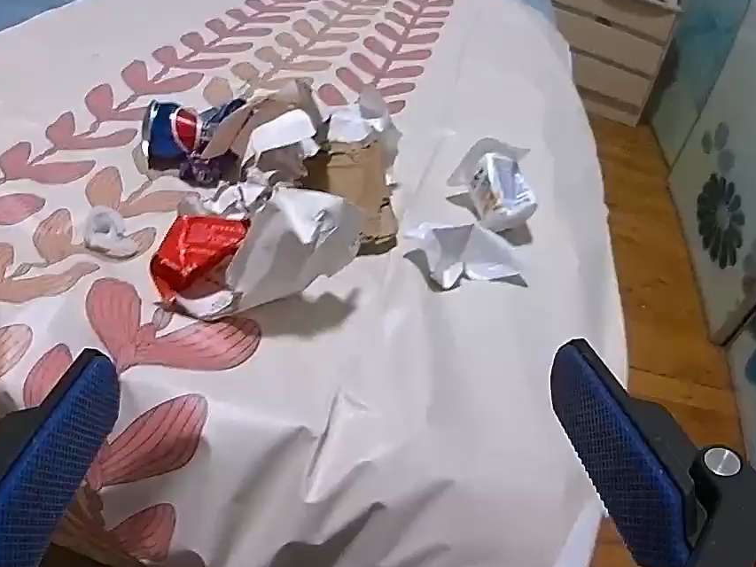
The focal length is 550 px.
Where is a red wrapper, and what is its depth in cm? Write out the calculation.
Location: (197, 244)
Edges: (164, 298), (217, 217)
Size in pixels = sqrt((217 - 164)**2 + (298 - 217)**2) = 97 px
True size ~ 5.6 cm
Distance from the camera = focal length * true size / size in pixels = 550 * 5.6 / 97 = 31.8 cm
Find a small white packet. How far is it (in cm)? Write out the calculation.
Location: (502, 200)
Edges: (469, 151), (532, 214)
Size in pixels = sqrt((532 - 469)**2 + (214 - 151)**2) = 89 px
True size ~ 7.4 cm
Distance from the camera = focal length * true size / size in pixels = 550 * 7.4 / 89 = 45.7 cm
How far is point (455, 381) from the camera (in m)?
0.294
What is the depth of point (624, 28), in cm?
163.7
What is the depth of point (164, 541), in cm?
23.1
